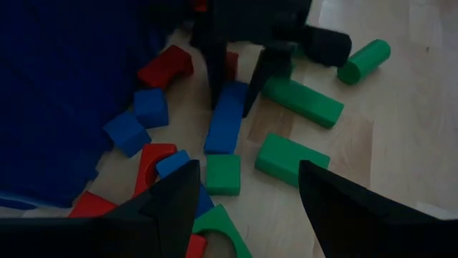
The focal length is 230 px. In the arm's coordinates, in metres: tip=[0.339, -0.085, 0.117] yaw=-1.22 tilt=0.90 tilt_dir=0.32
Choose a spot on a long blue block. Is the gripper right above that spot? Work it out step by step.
Long blue block: pixel (228, 122)
Spot straight below the gripper: (237, 220)
Offset right in the image ≈ -0.009 m
Offset up in the image ≈ 0.091 m
Image right, in the arm's axes = (cos(yaw), sin(yaw)) = (cos(-1.22), sin(-1.22)) = (0.344, -0.939)
Image up, in the arm's axes = (-sin(yaw), cos(yaw)) = (0.939, 0.344)
Move = offset right × image right + offset up × image up = -0.009 × (0.344, -0.939) + 0.091 × (0.939, 0.344) = (0.082, 0.040) m
Target = tip + move = (0.339, -0.085) + (0.082, 0.040) = (0.421, -0.045) m
Length of the move = √(0.082² + 0.040²) = 0.091 m
Lined up (within 0.02 m)? 0.091 ≥ 0.02, so no
